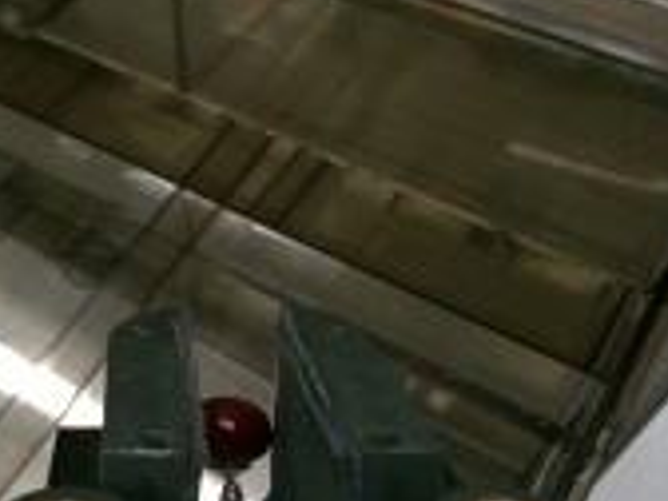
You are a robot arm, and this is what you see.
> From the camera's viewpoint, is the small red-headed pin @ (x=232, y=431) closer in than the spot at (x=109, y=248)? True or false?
True.
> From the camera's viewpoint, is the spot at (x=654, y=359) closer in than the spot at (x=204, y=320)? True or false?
True.
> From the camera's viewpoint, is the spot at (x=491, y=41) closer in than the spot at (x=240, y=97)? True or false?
True.
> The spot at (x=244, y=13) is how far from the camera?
116 mm.
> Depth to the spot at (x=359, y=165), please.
127 mm.
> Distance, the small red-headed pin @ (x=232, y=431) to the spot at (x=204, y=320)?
100 mm.
